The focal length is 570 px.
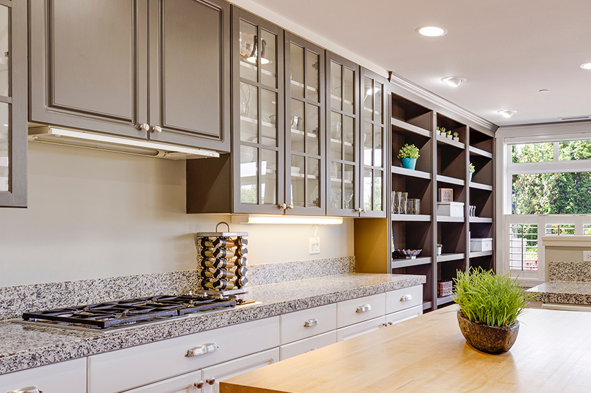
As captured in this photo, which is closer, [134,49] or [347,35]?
[134,49]

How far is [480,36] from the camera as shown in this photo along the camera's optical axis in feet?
11.4

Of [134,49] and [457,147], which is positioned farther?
[457,147]

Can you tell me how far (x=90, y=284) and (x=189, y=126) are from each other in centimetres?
82

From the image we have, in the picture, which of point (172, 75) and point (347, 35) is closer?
point (172, 75)

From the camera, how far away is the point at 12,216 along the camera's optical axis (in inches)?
86.6

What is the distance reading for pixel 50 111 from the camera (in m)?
1.98

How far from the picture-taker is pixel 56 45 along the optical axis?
202 centimetres

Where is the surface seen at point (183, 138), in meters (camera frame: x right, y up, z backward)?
(-0.50, 0.26, -2.55)

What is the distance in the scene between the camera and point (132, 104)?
2.30 m

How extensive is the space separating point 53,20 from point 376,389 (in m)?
1.68

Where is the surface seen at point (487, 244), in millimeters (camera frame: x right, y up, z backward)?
(2168, -543, -6398)

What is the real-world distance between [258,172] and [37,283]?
1201 millimetres

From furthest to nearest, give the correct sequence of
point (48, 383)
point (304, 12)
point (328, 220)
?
point (328, 220) > point (304, 12) > point (48, 383)

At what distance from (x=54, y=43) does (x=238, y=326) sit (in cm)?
132

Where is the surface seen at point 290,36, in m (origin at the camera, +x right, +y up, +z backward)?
(-0.03, 0.93, -3.29)

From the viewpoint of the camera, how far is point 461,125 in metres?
5.86

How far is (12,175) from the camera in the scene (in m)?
1.85

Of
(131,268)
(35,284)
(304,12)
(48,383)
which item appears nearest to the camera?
(48,383)

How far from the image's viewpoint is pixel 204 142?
266cm

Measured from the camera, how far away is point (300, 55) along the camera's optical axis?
3396 mm

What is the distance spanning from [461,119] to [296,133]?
2.93m

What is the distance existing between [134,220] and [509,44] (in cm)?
258
